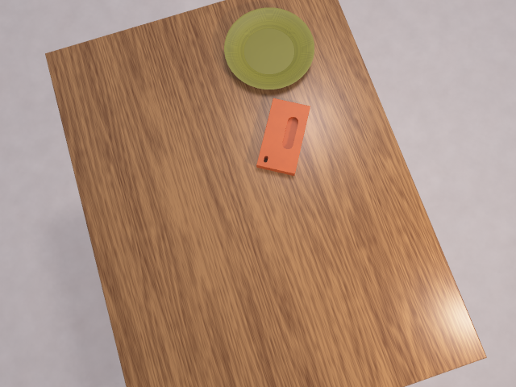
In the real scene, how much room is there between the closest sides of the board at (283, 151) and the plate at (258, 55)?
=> 1.6 centimetres
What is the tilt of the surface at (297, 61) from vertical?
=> 68°
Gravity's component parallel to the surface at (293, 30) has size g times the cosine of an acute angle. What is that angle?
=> 69°
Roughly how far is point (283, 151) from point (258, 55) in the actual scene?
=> 19.7 centimetres
